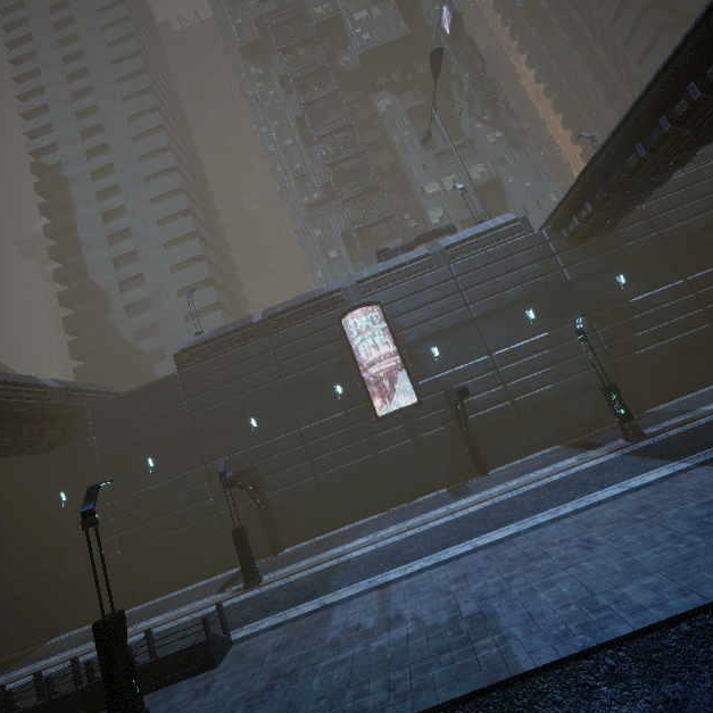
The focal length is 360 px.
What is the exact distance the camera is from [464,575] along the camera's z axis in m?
9.54

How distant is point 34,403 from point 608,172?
30936mm

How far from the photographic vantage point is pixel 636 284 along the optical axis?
835 inches

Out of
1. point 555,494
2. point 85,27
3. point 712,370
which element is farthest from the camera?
point 85,27

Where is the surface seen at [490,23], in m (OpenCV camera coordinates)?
(26.49, -65.67, 71.12)

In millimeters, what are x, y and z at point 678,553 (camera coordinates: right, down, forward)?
(6341, 3870, 7130)

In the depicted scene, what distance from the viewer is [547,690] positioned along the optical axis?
5591 millimetres

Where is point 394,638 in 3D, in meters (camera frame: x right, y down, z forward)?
(0.83, 6.18, 8.01)

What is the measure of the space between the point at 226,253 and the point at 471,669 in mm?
51441

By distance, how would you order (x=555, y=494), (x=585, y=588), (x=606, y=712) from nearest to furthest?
(x=606, y=712)
(x=585, y=588)
(x=555, y=494)

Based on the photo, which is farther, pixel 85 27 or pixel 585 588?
pixel 85 27

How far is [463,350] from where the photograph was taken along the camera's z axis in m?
21.5

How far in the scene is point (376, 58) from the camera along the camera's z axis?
133 ft

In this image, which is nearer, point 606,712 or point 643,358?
point 606,712

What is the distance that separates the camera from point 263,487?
20.6m

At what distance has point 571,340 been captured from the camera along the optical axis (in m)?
21.0

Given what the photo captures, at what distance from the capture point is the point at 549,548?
923 centimetres

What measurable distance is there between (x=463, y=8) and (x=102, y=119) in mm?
72227

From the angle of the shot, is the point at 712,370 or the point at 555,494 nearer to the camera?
the point at 555,494

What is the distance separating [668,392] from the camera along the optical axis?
20.0 meters

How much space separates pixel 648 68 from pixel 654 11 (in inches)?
191

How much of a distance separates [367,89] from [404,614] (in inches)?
1955

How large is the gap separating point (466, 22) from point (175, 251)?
75914mm
